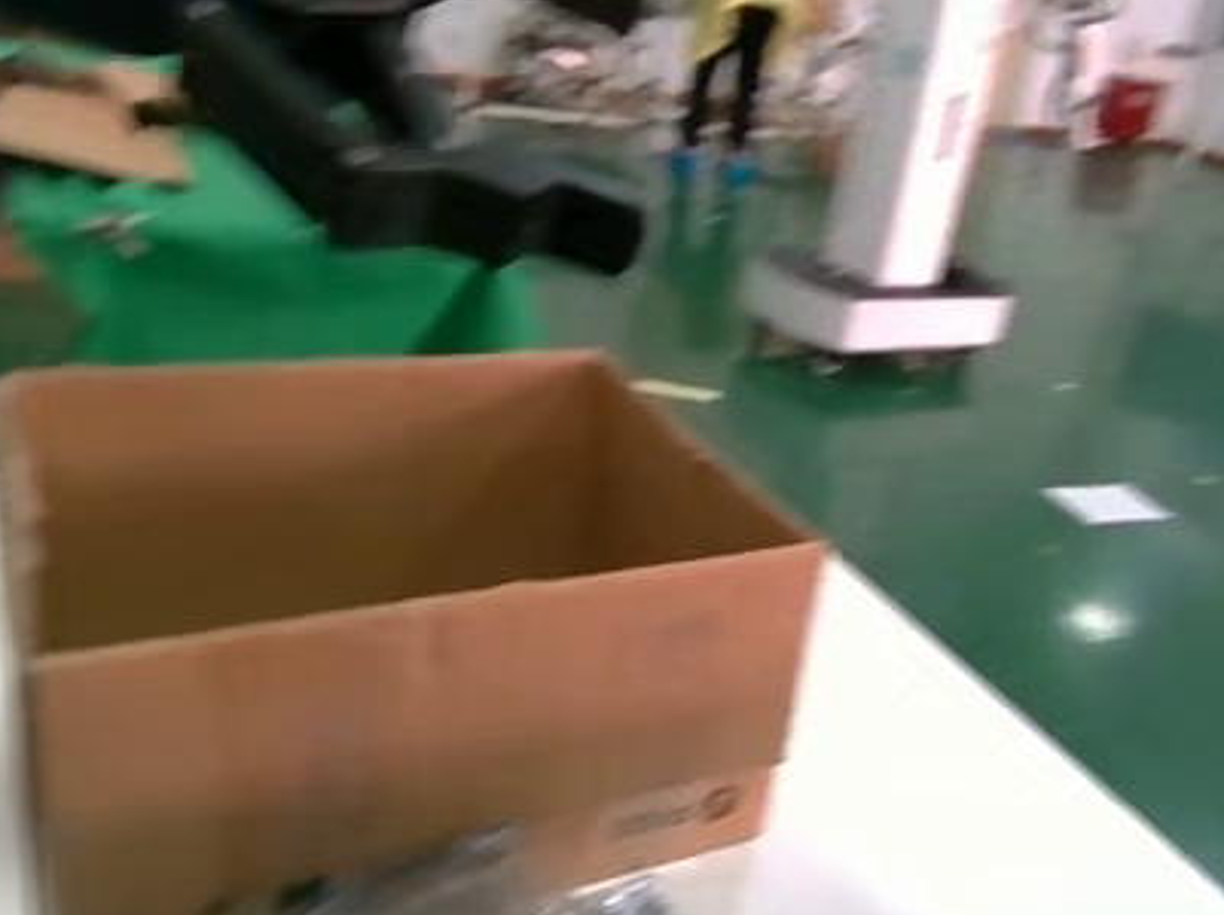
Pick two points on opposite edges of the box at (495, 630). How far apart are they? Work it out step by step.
Actual size ≈ 30.3 cm
Endpoints: (22, 687), (813, 592)
Size in the image = √((813 - 22)² + (687 - 592)²) = 797 px
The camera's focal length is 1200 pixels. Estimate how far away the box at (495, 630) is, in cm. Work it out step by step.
Distance from the camera = focal length · actual size / size in the image = 1200 · 30.3 / 797 = 45.6 cm
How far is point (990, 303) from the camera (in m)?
3.469
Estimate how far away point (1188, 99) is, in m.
8.189
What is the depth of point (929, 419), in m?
3.279
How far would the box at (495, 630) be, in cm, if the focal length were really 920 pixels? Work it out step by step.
Distance from the camera = focal length · actual size / size in the image = 920 · 30.3 / 797 = 35.0 cm
